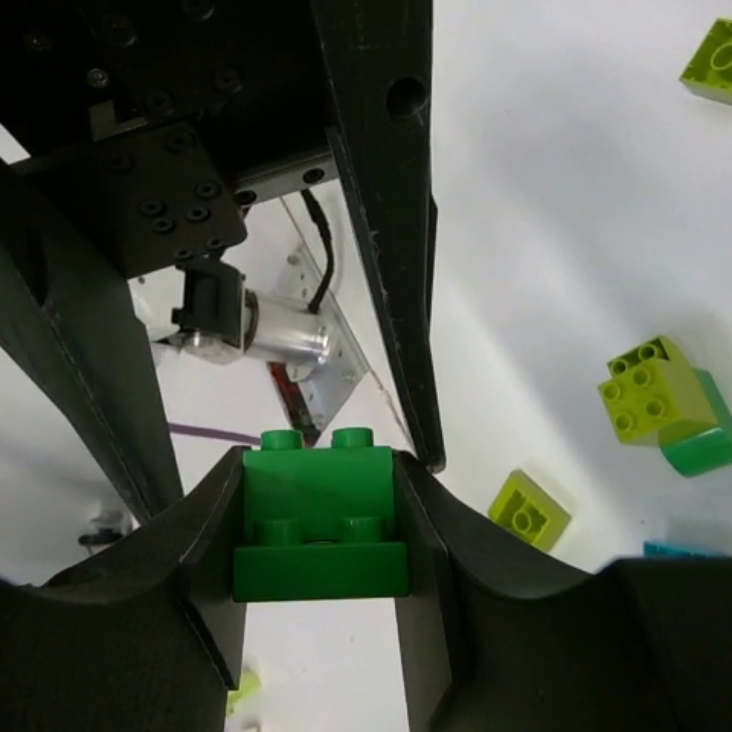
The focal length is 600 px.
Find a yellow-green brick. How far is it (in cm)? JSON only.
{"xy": [523, 510], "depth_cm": 36.8}
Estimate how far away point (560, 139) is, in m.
0.401
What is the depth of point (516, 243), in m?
0.423
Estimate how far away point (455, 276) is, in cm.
46.9
